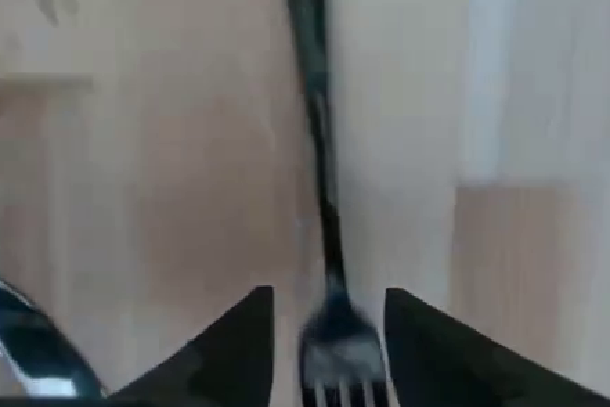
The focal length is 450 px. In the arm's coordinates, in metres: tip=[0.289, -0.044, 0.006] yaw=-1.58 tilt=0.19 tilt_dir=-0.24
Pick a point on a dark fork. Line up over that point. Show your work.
Dark fork: at (325, 328)
Spot straight below the gripper: (325, 286)
Error right in the image ≈ 0.000 m
Error up in the image ≈ -0.013 m
Image right, in the arm's axes = (cos(yaw), sin(yaw)) = (cos(-1.58), sin(-1.58)) = (-0.009, -1.000)
Image up, in the arm's axes = (-sin(yaw), cos(yaw)) = (1.000, -0.009)
Move = error right · image right + error up · image up = 0.000 · (-0.009, -1.000) + (-0.013) · (1.000, -0.009) = (-0.013, 0.000) m
Goal = tip + move = (0.289, -0.044) + (-0.013, 0.000) = (0.276, -0.044) m
Length of the move = √((-0.013)² + 0.000²) = 0.013 m
Lined up already (within 0.02 m)? 0.013 < 0.02, so yes
